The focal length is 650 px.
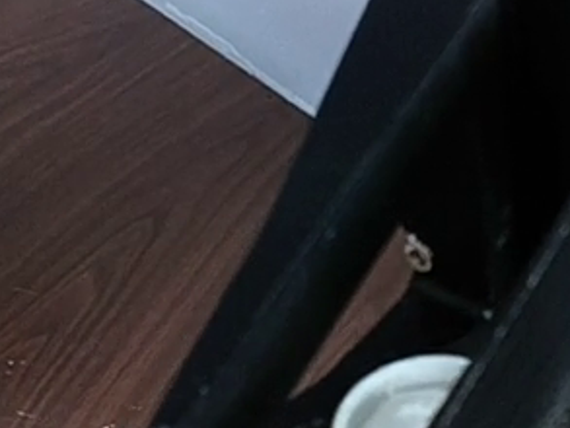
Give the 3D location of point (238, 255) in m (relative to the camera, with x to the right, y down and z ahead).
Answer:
(-0.038, 0.034, 0.531)

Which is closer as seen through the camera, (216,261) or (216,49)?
(216,261)

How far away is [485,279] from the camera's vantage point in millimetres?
95

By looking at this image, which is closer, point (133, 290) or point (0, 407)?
point (0, 407)

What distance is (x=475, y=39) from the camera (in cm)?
7.5

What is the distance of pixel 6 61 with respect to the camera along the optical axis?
565 millimetres

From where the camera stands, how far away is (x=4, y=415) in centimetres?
36.5

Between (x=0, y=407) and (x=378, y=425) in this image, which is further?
(x=0, y=407)

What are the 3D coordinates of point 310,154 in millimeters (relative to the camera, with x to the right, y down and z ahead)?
(3, -7, 75)

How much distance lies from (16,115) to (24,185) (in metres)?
0.079

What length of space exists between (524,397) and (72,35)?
659mm

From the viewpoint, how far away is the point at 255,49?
2.526 ft

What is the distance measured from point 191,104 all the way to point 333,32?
7.57 inches

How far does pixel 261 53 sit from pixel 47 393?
502 mm

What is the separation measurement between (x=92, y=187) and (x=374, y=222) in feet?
1.550

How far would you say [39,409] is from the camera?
37.8cm

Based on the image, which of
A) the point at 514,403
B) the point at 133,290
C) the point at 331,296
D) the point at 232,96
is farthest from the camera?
the point at 232,96

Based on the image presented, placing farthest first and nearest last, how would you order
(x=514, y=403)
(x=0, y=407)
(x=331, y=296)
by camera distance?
(x=0, y=407)
(x=331, y=296)
(x=514, y=403)

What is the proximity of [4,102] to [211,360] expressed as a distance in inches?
21.00

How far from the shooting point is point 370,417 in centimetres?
6.8

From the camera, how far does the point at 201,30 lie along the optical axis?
0.753 m

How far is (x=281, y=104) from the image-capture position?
696 millimetres

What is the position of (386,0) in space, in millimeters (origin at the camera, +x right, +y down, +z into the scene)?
(13, -28, 83)
